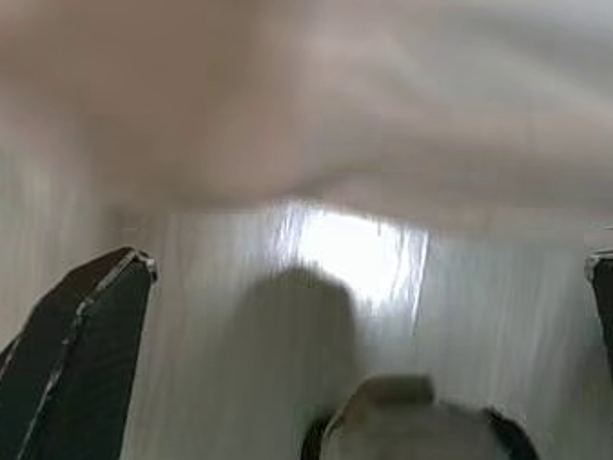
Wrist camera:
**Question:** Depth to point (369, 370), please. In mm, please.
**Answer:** About 589 millimetres.

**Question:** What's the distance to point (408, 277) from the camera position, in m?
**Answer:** 0.592 metres from the camera.

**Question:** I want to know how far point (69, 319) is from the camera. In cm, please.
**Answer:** Roughly 8.6 centimetres from the viewpoint.

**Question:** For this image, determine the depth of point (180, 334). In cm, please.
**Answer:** It's 58.0 centimetres away.

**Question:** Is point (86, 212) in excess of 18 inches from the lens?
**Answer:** yes

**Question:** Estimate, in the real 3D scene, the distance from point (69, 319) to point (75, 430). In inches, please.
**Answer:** The distance is about 0.5 inches.

